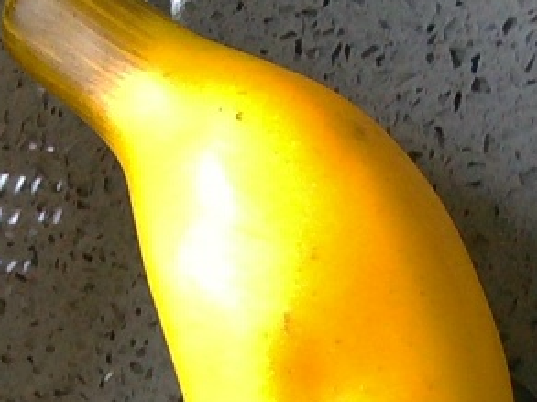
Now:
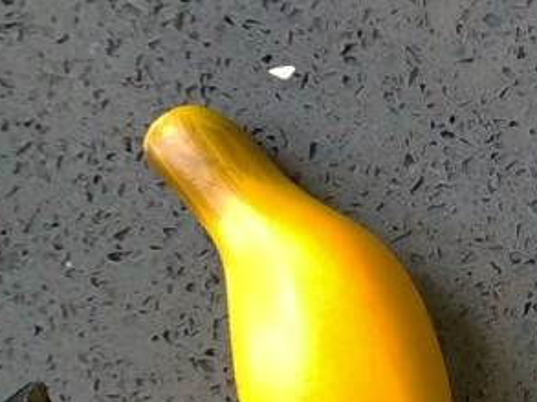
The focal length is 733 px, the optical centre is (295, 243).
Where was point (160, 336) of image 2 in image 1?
out of view
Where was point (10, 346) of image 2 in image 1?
out of view
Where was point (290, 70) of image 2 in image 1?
out of view
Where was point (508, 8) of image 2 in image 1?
out of view
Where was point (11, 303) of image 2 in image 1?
out of view
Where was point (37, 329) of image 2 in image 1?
out of view
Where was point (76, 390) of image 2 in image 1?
out of view
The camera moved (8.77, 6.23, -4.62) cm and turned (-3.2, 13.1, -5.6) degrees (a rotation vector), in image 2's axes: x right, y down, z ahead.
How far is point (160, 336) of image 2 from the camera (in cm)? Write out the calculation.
In image 1: out of view, so can't triangulate
Depth: about 15.2 cm
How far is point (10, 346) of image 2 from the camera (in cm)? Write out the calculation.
In image 1: out of view, so can't triangulate
Depth: about 15.7 cm
